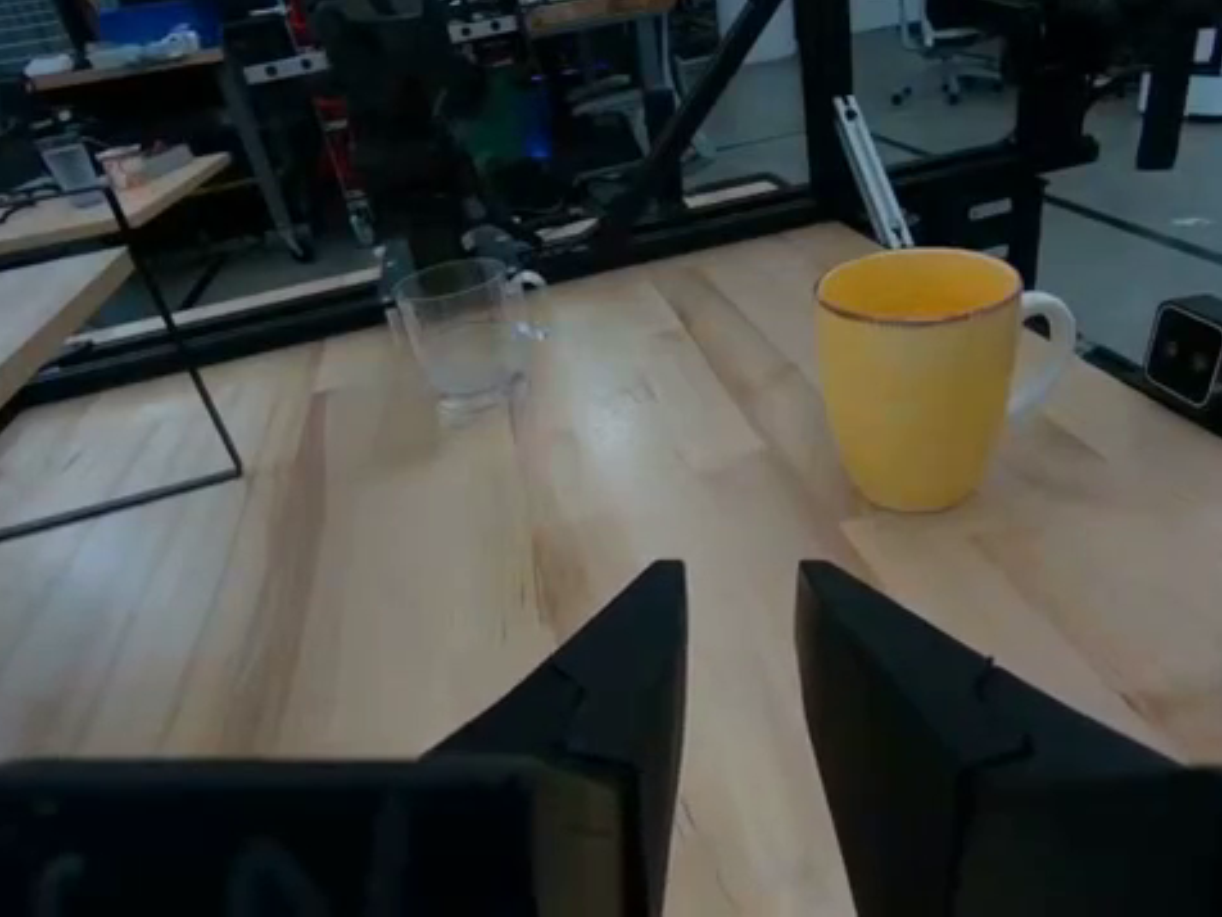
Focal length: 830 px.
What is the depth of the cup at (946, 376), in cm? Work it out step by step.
Physical size ≈ 12.1 cm
Edge pixels: (946, 250), (946, 507)
Size in pixels = 507 − 250 = 257 px
Depth = focal length × physical size / size in pixels = 830 × 12.1 / 257 = 39.1 cm
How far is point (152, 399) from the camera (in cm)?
66.3
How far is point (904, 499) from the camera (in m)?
0.39
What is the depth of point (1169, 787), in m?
0.04
